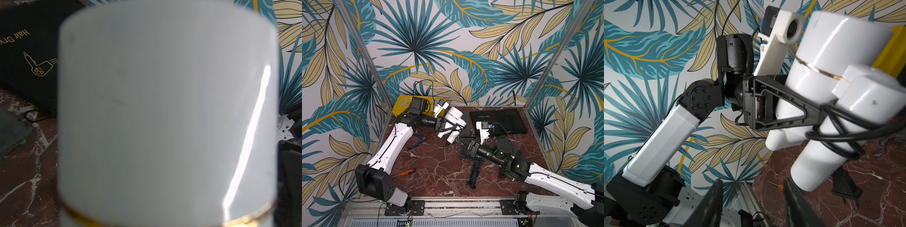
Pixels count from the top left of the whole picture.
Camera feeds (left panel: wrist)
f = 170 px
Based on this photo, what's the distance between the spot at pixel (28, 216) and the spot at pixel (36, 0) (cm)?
53.7 centimeters
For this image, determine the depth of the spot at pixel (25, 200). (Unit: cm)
31.7 centimeters
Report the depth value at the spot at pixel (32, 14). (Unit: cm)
48.3 centimeters
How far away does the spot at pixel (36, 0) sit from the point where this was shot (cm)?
53.0 centimeters
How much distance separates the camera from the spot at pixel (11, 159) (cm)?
33.3 centimeters
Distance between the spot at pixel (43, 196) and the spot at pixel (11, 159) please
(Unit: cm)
8.6 centimeters
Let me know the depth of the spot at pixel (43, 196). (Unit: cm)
33.5 centimeters
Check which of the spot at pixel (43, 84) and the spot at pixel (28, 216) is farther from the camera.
The spot at pixel (43, 84)
